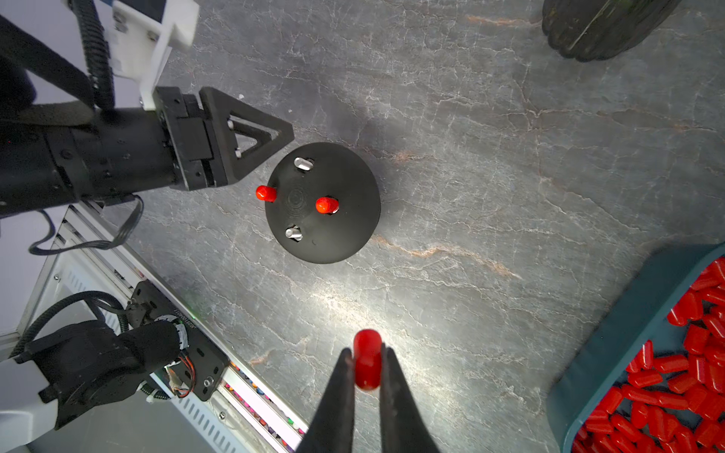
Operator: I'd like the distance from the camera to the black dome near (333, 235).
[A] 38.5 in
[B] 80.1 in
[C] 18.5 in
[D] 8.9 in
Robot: [D] 8.9 in
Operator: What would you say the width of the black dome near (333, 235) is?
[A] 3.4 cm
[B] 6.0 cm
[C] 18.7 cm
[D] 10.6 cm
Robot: [D] 10.6 cm
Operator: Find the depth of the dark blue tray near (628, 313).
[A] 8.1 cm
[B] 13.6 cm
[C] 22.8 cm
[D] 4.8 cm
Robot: [C] 22.8 cm
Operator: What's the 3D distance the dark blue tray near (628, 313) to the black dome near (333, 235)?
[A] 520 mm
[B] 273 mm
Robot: [B] 273 mm
